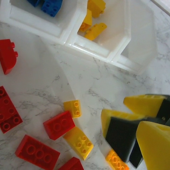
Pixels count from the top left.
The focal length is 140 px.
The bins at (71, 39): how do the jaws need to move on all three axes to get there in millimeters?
Right 7 millimetres / up 17 millimetres / forward 205 millimetres

